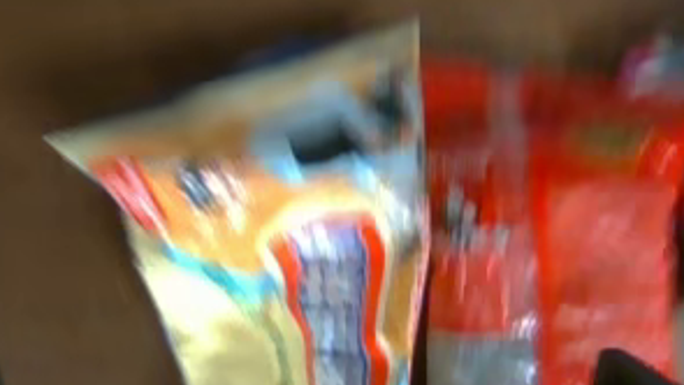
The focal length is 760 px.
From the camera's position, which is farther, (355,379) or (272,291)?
(272,291)

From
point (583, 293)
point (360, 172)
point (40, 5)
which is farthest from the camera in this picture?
point (40, 5)

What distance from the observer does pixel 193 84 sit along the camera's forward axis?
303mm

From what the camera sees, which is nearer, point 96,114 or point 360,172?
point 360,172

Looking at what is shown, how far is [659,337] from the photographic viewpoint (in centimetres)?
27.0

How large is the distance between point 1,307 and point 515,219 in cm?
20.4

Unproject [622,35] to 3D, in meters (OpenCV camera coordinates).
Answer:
(0.118, -0.067, 0.320)

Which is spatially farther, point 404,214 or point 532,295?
point 532,295

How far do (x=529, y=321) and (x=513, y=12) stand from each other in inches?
4.98

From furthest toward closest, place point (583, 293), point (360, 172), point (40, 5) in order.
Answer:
1. point (40, 5)
2. point (583, 293)
3. point (360, 172)

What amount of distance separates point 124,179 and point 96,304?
0.249 ft

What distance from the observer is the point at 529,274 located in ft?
0.906

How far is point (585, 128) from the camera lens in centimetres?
28.3

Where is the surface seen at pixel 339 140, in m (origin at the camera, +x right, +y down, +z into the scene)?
(-0.001, -0.018, 0.254)

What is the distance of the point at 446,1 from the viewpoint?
311mm

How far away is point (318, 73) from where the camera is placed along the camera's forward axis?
0.272 metres

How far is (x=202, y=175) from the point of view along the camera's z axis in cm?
25.1

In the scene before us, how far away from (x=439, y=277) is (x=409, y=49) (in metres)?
0.086

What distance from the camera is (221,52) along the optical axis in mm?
303

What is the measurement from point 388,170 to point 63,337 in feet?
0.499

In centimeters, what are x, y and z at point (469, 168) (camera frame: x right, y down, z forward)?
(4.6, -0.9, 28.1)

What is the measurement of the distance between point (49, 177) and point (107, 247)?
0.120 feet

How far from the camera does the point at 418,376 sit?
304 millimetres
